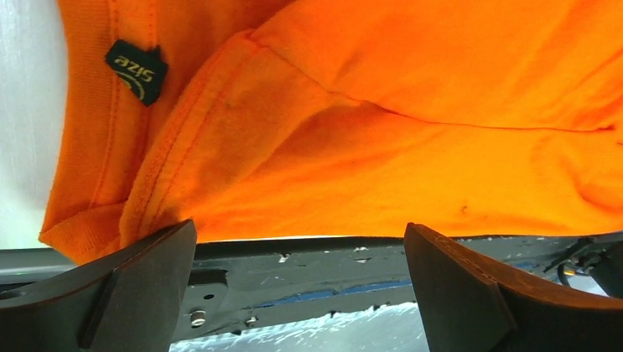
Query: Report the point-to-point distance between the surface at (x=311, y=333) and the small black size label seen at (x=136, y=70). Use centimeters. Roughly is fine.
Result: 30cm
Query: What depth does the camera see the small black size label seen at (x=136, y=70) at (centimeters)? Roughly is fine.
Result: 10cm
Query: quick check: the surface at (x=507, y=318) or the surface at (x=492, y=123) closer to cam?
Result: the surface at (x=507, y=318)
Query: Estimate the camera's range to the surface at (x=292, y=328). Use centimeters. Roughly is fine.
Result: 31cm
Query: Range to the surface at (x=175, y=340) (centimeters)? Roughly is fine.
Result: 25cm
Query: Looking at this photo, is the surface at (x=311, y=333) or the surface at (x=531, y=9) farther from where the picture was taken?
Result: the surface at (x=311, y=333)
Query: Please report the distance between the lens and the surface at (x=492, y=23). Use centimeters. Roughly is fine.
Result: 13cm
Query: Let me check the distance from the surface at (x=175, y=340) to the surface at (x=531, y=9). Use centimeters. Roughly is fine.
Result: 28cm
